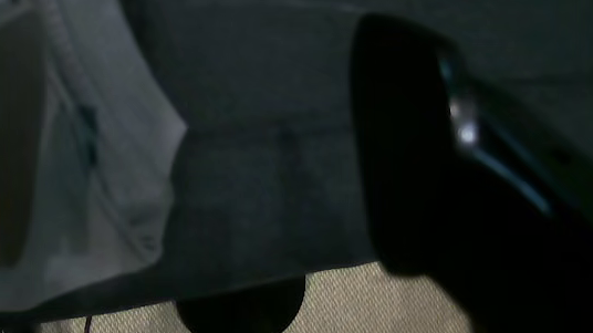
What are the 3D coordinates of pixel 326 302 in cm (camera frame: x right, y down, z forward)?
(4.4, 22.5, 107.2)

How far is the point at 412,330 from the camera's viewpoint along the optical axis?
1.134m

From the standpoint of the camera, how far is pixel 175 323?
0.997 m

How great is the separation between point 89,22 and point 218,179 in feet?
0.237

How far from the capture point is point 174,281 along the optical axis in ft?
0.719

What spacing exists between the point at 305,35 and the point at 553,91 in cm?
10.2

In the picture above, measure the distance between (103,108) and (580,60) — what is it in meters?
0.184

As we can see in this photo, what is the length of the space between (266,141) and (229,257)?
4.4 centimetres

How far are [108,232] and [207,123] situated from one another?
0.051 meters

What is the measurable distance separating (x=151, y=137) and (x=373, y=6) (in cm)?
9.4

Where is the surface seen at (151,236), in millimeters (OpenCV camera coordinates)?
(-49, 23, 200)

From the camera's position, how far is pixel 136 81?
0.621 ft

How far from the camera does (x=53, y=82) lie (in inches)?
7.04

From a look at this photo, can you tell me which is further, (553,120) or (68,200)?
(553,120)

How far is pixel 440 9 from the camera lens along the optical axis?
0.758 feet

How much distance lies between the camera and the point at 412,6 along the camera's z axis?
22.7 centimetres

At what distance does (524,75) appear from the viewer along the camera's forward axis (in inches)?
9.74

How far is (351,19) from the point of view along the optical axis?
0.220 m

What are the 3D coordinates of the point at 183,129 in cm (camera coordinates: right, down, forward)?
(-3.8, -1.2, 19.9)
